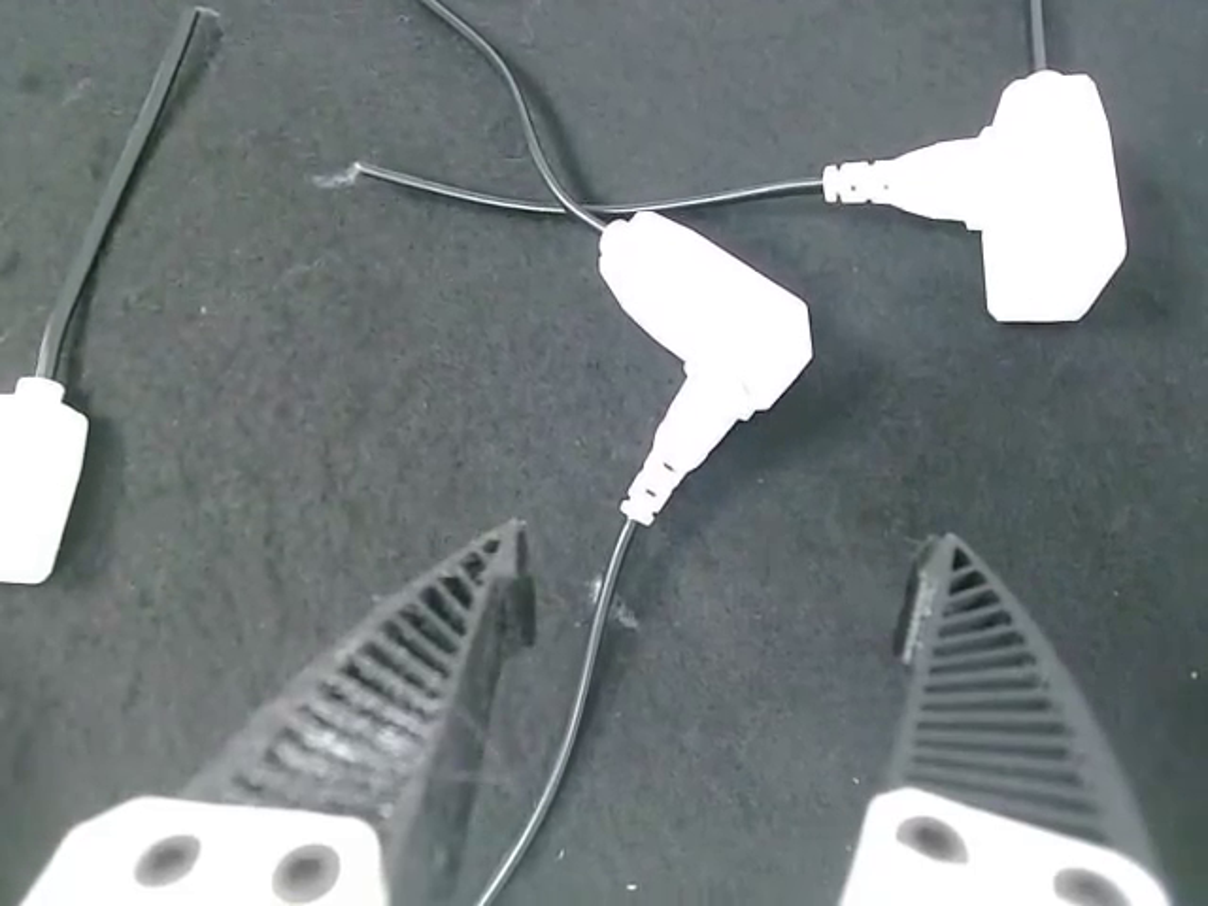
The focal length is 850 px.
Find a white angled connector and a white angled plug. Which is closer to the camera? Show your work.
White angled connector: pixel (1029, 184), depth ≈ 18.2 cm
White angled plug: pixel (44, 433), depth ≈ 24.0 cm
Comparison: 18.2 < 24.0
Answer: white angled connector
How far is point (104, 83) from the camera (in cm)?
28.9
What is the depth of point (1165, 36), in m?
0.214
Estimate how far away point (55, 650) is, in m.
0.231
